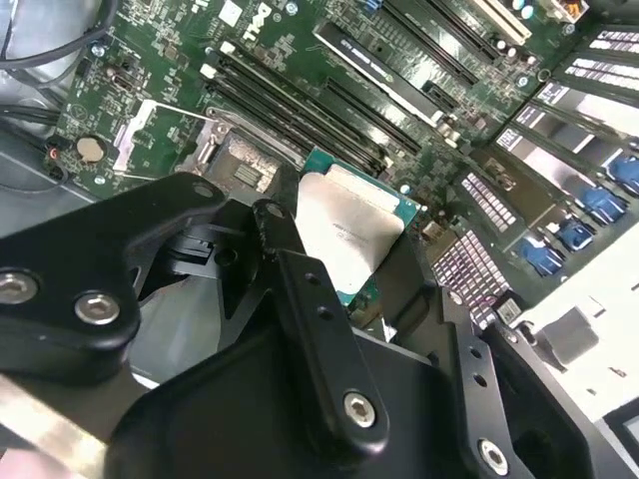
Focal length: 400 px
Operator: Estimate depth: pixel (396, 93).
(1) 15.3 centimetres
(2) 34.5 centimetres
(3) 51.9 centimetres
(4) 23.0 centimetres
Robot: 4
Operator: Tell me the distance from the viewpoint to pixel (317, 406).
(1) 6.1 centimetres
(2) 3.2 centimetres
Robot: 1
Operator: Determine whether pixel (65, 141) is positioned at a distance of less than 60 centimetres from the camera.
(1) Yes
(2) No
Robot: 1
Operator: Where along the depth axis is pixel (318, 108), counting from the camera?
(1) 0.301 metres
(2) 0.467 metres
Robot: 1
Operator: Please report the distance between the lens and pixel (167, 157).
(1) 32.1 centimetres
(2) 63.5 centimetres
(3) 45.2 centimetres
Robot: 1
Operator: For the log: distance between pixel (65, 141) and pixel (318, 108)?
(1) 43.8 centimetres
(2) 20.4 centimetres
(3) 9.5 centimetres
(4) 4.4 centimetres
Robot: 2
